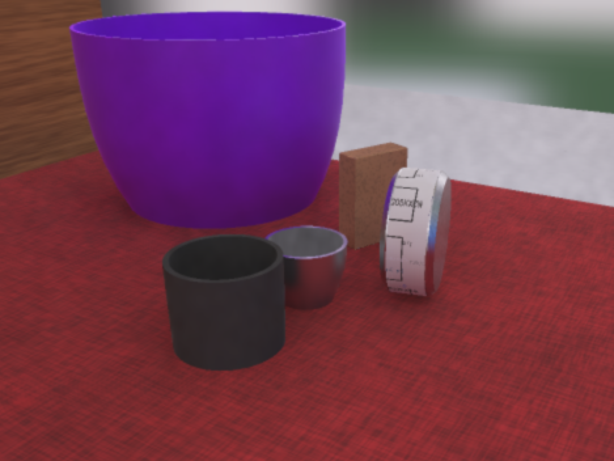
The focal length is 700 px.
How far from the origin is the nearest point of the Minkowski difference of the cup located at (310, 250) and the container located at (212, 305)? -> Around 1.0 centimetres.
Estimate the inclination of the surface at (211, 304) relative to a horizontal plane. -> Around 90°.
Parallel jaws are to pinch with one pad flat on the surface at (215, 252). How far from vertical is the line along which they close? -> Around 90°.
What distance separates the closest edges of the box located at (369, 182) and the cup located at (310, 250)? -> Around 6.0 centimetres.
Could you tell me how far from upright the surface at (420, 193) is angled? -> Around 58°.
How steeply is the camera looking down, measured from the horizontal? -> Around 22°.
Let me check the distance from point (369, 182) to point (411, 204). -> Around 10.8 centimetres.
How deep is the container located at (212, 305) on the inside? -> Around 4.8 centimetres.
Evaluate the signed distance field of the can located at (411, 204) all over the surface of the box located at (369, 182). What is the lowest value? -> Around 4.1 centimetres.
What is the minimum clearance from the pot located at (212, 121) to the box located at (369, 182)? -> Around 4.9 centimetres.
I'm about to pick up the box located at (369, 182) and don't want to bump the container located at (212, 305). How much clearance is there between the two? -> Around 12.5 centimetres.
